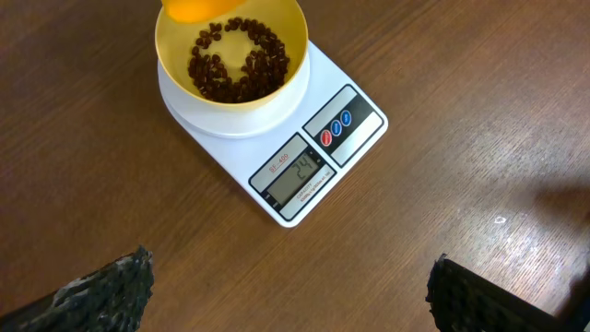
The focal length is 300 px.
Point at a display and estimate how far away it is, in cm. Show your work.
Pixel: (301, 169)
Edge pixels: (274, 198), (311, 159)
Span in pixels = √((311 - 274)² + (198 - 159)²) = 54 px
True span ≈ 5.1 cm
Depth = focal length × true span / span in pixels = 300 × 5.1 / 54 = 28.3 cm
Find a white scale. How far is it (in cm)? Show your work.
Pixel: (288, 147)
Edge pixels: (213, 158), (320, 51)
Span in pixels = √((320 - 213)² + (158 - 51)²) = 151 px
True span ≈ 15.2 cm
Depth = focal length × true span / span in pixels = 300 × 15.2 / 151 = 30.2 cm
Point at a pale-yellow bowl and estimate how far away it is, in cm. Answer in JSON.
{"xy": [283, 23], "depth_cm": 26.5}
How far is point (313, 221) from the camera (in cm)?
29.8
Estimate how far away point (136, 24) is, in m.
0.32
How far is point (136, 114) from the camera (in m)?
0.30
